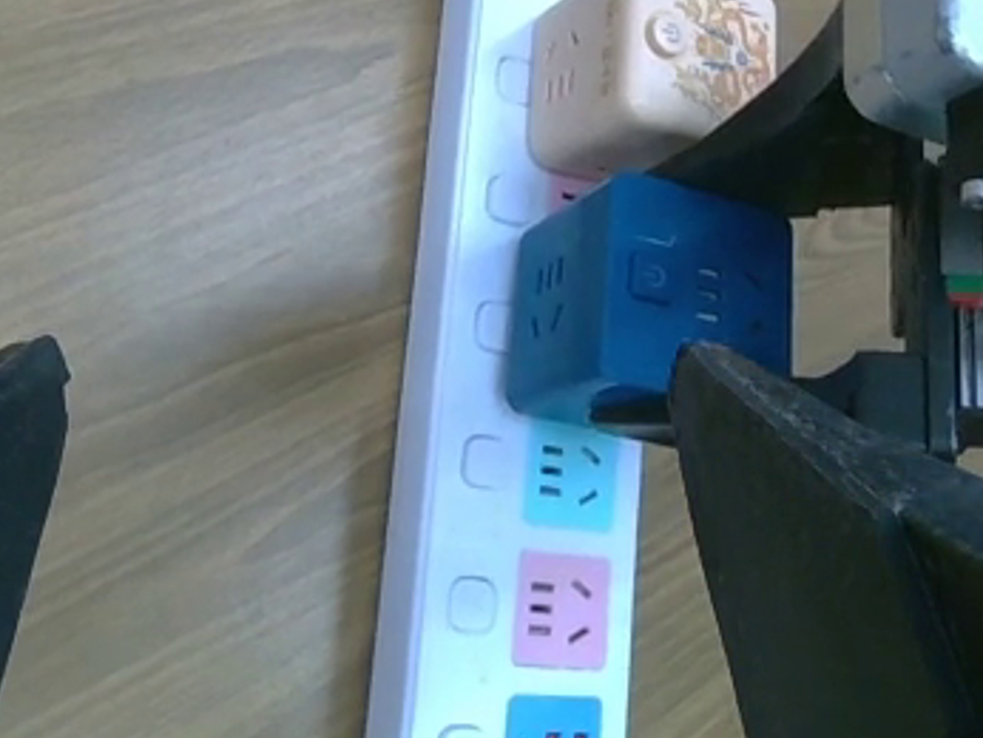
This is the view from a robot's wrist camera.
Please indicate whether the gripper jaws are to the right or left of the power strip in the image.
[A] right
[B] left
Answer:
[B]
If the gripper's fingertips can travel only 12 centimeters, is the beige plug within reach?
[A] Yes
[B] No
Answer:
[B]
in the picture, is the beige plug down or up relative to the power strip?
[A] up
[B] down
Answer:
[A]
